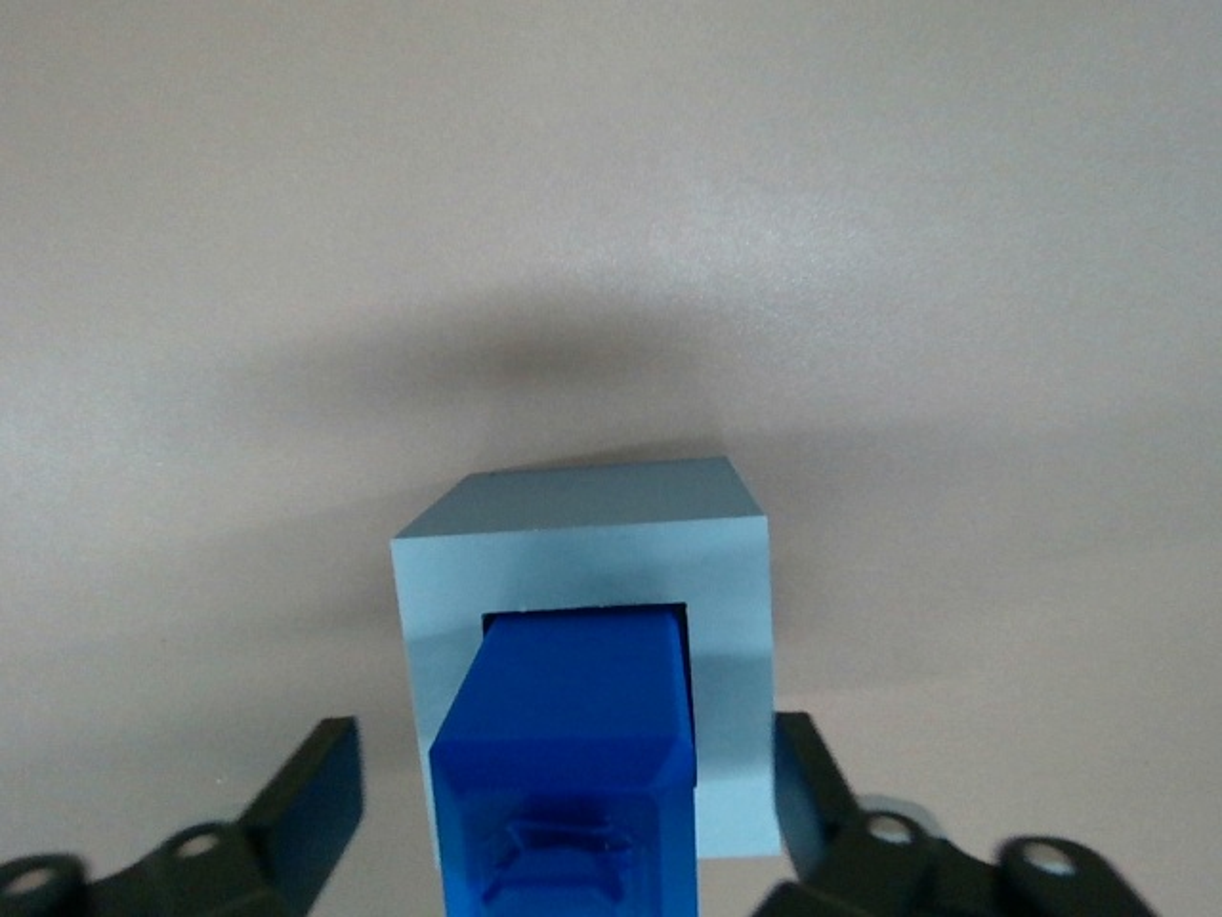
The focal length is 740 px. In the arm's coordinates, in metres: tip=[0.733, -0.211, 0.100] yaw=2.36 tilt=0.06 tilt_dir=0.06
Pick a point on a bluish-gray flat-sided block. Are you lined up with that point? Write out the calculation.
Bluish-gray flat-sided block: pixel (655, 533)
Going straight down, the gripper lands at: (573, 712)
Gap right in the picture ≈ 0.018 m
Gap up in the picture ≈ 0.032 m
Picture right, in the arm's axes = (cos(yaw), sin(yaw)) = (cos(2.36), sin(2.36)) = (-0.710, 0.704)
Picture up, in the arm's axes = (-sin(yaw), cos(yaw)) = (-0.704, -0.710)
Move = gap right × picture right + gap up × picture up = 0.018 × (-0.710, 0.704) + 0.032 × (-0.704, -0.710) = (-0.035, -0.010) m
Goal = tip + move = (0.733, -0.211) + (-0.035, -0.010) = (0.698, -0.221) m
Length of the move = √((-0.035)² + (-0.010)²) = 0.036 m
Lined up (within 0.02 m)? 0.036 ≥ 0.02, so no
